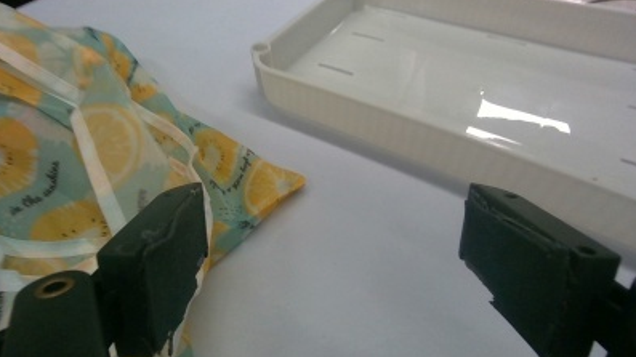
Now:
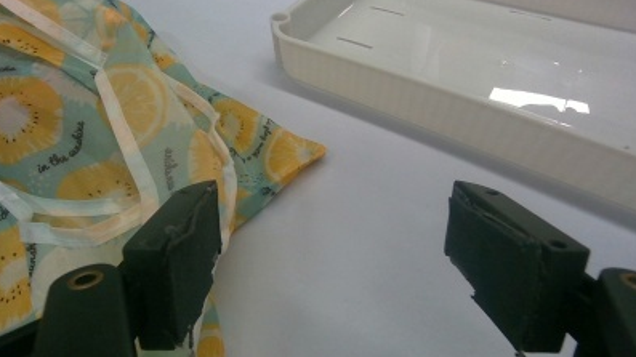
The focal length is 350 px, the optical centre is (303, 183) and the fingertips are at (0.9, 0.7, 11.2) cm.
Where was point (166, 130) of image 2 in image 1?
[140, 171]
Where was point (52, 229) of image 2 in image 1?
[20, 277]
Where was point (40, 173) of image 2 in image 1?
[13, 215]
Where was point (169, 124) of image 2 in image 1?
[143, 164]
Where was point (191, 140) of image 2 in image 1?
[165, 180]
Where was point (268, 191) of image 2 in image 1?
[246, 224]
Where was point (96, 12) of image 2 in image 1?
[74, 51]
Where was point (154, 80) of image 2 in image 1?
[129, 121]
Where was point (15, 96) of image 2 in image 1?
out of view
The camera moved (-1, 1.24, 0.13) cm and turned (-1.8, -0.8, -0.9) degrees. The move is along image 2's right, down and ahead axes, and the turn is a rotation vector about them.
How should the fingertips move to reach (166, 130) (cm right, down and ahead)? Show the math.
Match in image 1: (140, 171)
Lens distortion: small
Corrected for the turn = (140, 171) rotated by (1.8, 0.8, 0.9) degrees = (146, 158)
Disparity in y = 158 − 130 = 28 px
Pixels from centre = 158 − 183 = -25 px
Depth = (focal length × move down − pixels from centre × move ahead) ÷ disparity = (350 × 1.24 − (-25) × 0.13) ÷ 28 = (434 − (-3.25)) ÷ 28 = 437.25 ÷ 28 = 15.6 cm
Right of the camera = (x − centre x) × depth ÷ focal length = (166 − 303) × 15.6 ÷ 350 = -6.1 cm
Down from the camera = (y − centre y) × depth ÷ focal length = (130 − 183) × 15.6 ÷ 350 = -2.4 cm
Offset = (right, down, depth) − fingertips = (-6.1, -2.4, 15.6) − (0.9, 0.7, 11.2) = (-7.0, -3.1, 4.4) cm
If I closed now, would that point be between the fingertips? no
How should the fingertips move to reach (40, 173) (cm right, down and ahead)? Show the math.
Match in image 1: (13, 215)
Lens distortion: small
Corrected for the turn = (13, 215) rotated by (1.8, 0.8, 0.9) degrees = (21, 199)
Disparity in y = 199 − 173 = 26 px
Pixels from centre = 199 − 183 = 16 px
Depth = (focal length × move down − pixels from centre × move ahead) ÷ disparity = (350 × 1.24 − 16 × 0.13) ÷ 26 = (434 − 2.08) ÷ 26 = 431.92 ÷ 26 = 16.6 cm
Right of the camera = (x − centre x) × depth ÷ focal length = (40 − 303) × 16.6 ÷ 350 = -12.5 cm
Down from the camera = (y − centre y) × depth ÷ focal length = (173 − 183) × 16.6 ÷ 350 = -0.5 cm
Offset = (right, down, depth) − fingertips = (-12.5, -0.5, 16.6) − (0.9, 0.7, 11.2) = (-13.4, -1.2, 5.4) cm
If I closed now, would that point be between the fingertips? no
